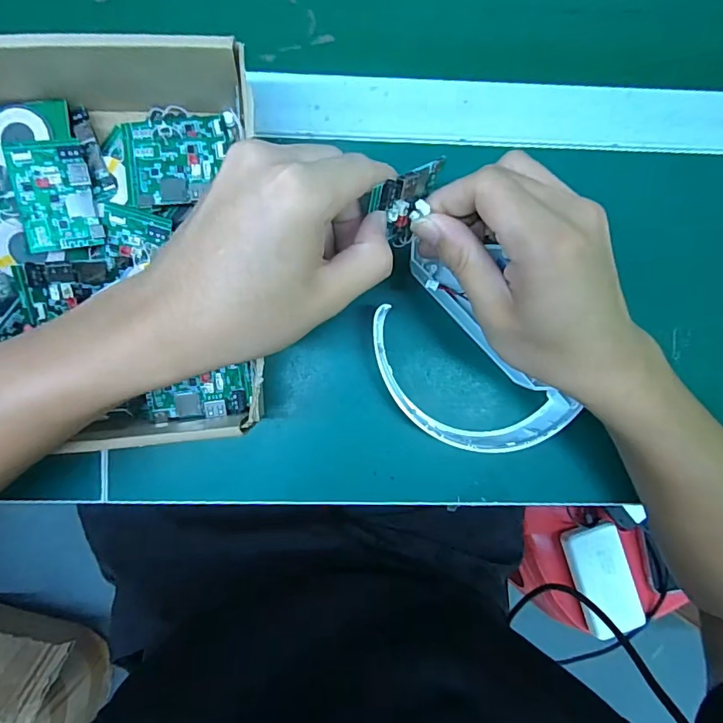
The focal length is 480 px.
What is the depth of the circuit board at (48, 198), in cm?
28.5
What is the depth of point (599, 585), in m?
0.616
